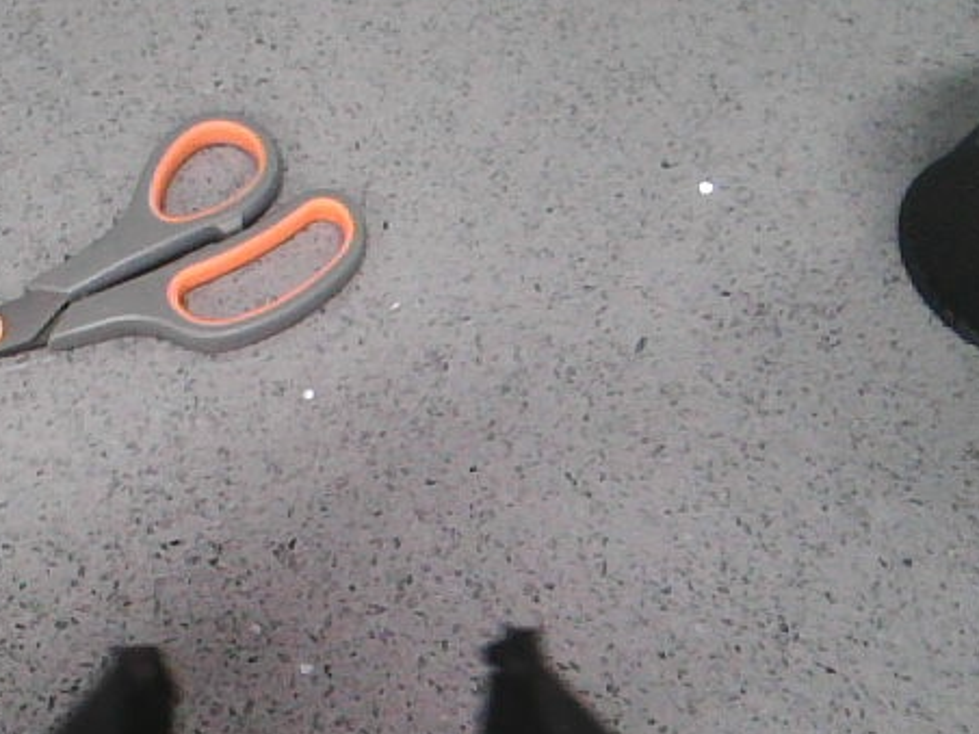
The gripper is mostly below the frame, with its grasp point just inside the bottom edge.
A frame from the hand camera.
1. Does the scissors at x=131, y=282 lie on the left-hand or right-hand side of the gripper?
left
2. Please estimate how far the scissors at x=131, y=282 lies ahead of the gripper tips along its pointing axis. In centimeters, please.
22.4 cm
